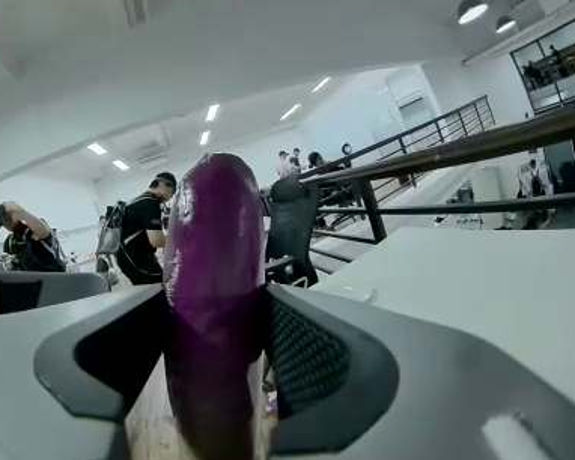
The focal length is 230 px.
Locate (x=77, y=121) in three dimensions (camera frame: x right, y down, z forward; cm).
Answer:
(-212.3, -105.4, 148.5)

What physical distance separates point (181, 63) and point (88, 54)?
1.13 meters

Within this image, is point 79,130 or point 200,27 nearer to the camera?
point 79,130

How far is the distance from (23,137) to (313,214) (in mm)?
3028

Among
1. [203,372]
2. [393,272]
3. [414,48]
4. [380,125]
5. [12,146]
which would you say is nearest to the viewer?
[203,372]

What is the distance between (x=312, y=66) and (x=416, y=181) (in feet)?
9.18

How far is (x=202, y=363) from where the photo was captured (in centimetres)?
9.8

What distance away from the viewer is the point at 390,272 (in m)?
0.66

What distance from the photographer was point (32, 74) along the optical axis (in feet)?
3.52

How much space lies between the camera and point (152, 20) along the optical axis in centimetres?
155.9

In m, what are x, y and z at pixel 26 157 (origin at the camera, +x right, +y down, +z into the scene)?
(-2.700, -0.624, 1.285)

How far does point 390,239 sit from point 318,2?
352.7cm

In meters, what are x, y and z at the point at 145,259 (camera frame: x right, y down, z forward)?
(-1.078, 0.276, 1.559)

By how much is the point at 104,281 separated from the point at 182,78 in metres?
2.63

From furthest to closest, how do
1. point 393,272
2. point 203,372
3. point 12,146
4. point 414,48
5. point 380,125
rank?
point 380,125 → point 414,48 → point 12,146 → point 393,272 → point 203,372

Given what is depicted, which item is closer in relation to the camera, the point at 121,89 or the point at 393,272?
the point at 393,272

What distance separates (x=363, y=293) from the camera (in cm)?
59.6

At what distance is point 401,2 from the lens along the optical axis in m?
2.91

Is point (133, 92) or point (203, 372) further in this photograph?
point (133, 92)

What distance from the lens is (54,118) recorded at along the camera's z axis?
4.452 ft

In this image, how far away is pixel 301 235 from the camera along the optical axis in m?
1.46

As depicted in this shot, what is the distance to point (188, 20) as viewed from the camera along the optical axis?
174.5 centimetres

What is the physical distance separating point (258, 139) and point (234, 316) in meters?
5.47
